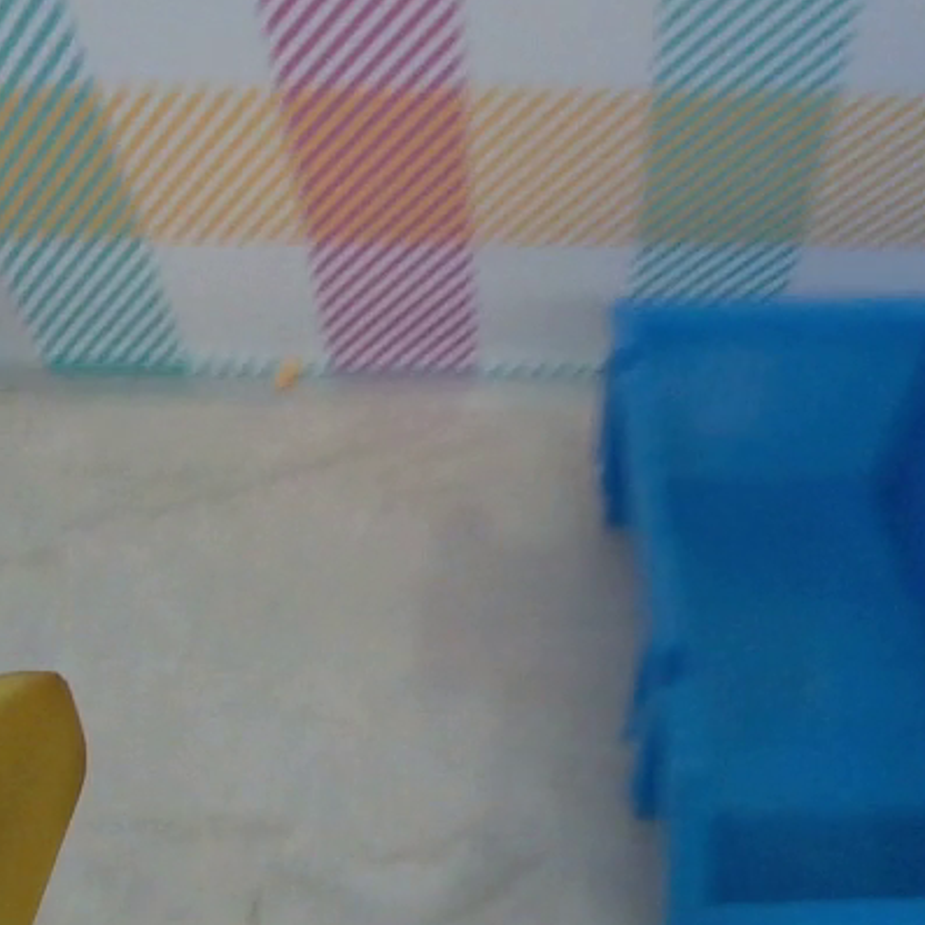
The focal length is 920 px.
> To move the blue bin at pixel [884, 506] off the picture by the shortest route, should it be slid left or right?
right
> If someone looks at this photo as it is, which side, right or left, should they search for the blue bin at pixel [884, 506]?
right
